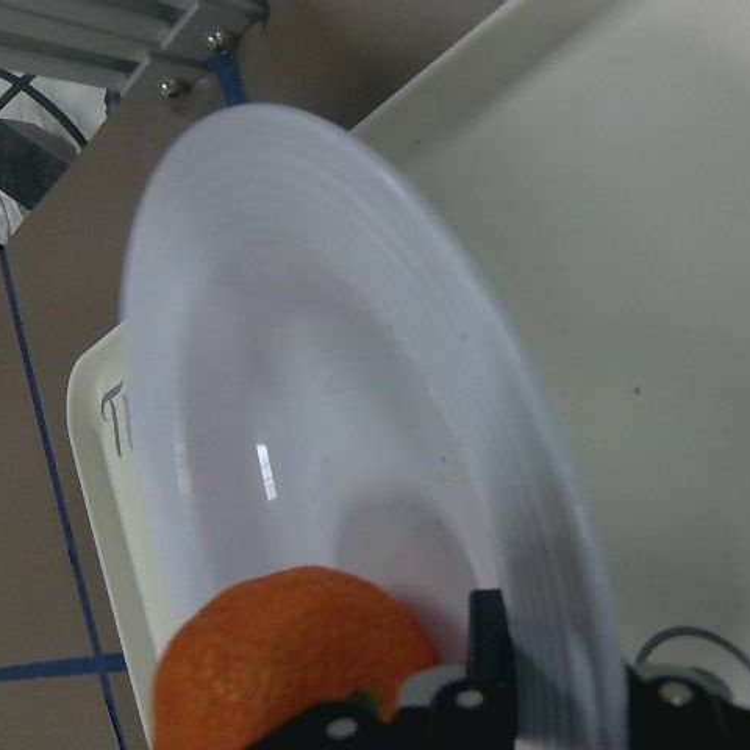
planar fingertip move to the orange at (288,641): 0.054m to the left / 0.004m down
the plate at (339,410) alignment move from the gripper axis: 0.050m to the left / 0.042m up
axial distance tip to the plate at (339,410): 0.050m
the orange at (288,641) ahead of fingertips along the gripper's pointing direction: 0.005m
